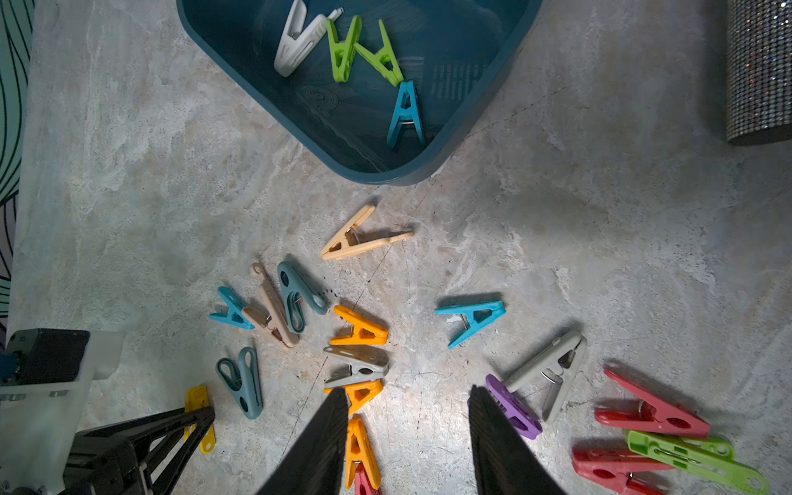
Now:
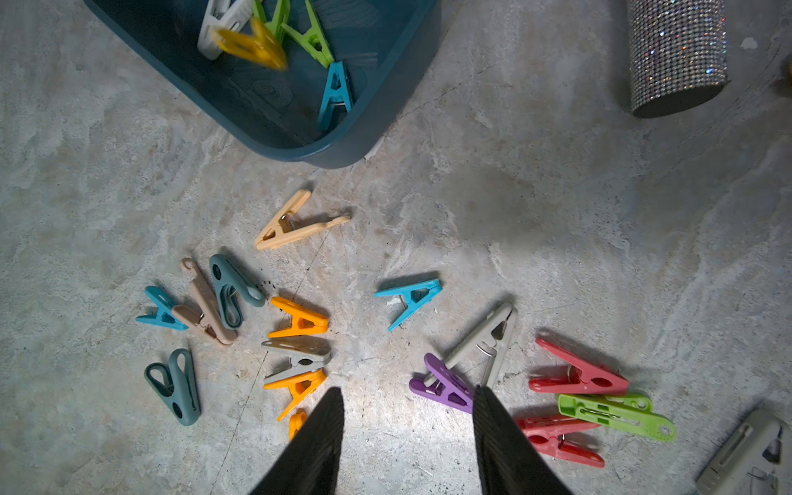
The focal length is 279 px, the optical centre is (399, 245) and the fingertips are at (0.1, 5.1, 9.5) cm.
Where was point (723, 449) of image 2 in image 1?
out of view
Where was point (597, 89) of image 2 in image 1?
[685, 113]
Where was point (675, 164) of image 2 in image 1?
[774, 196]
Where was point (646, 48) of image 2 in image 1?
[751, 74]
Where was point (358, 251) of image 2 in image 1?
[420, 267]
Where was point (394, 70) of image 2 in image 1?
[479, 101]
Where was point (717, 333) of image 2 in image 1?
out of view
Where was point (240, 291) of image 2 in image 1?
[305, 298]
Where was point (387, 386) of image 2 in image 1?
[443, 402]
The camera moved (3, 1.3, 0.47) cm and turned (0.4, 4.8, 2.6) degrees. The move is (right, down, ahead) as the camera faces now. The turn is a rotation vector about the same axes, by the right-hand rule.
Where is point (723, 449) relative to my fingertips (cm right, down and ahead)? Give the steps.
Same point in image 1: out of view, so can't triangulate
Estimated depth ≈ 16.9 cm
Right of the camera ≈ 19.8 cm
Down from the camera ≈ 11.6 cm
From the fingertips = (right, down, depth) − fingertips = (19.8, 11.6, 16.9) − (0.1, 5.1, 9.5) = (19.7, 6.5, 7.4) cm
Would closing now pinch that exact spot? no
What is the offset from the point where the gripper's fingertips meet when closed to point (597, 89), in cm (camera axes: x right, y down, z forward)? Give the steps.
Same point in image 1: (685, 113)
Lens distortion: small
Corrected for the turn = (685, 113) rotated by (-0.4, -4.8, -2.6) degrees = (634, 114)
Parallax in x = 634 − 597 = 37 px
Pixels from centre = 634 − 399 = 235 px
Depth = (focal length × move right − pixels from centre × move ahead) ÷ parallax = (279 × 3 − 235 × 0.47) ÷ 37 = (837 − 110.45) ÷ 37 = 726.55 ÷ 37 = 19.6 cm
Right of the camera ≈ 14.0 cm
Down from the camera ≈ -10.2 cm
From the fingertips = (right, down, depth) − fingertips = (14.0, -10.2, 19.6) − (0.1, 5.1, 9.5) = (13.9, -15.3, 10.1) cm
Would closing now pinch that exact spot? no
